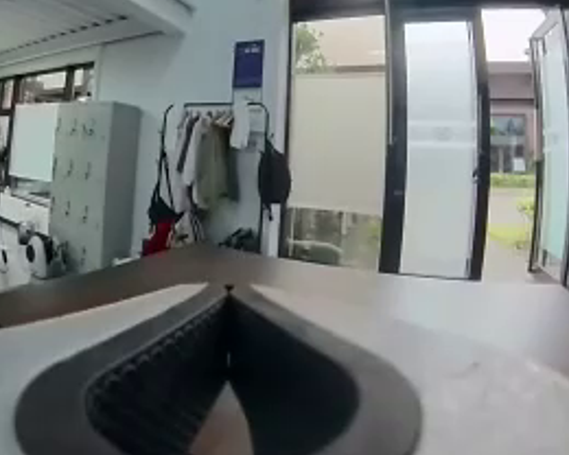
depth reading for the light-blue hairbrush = not in this picture
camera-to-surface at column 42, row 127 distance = 3.84 m
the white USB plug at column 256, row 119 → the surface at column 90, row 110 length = no white USB plug in view
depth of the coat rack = 2.37 m
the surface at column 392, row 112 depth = 2.55 m
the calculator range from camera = calculator not found
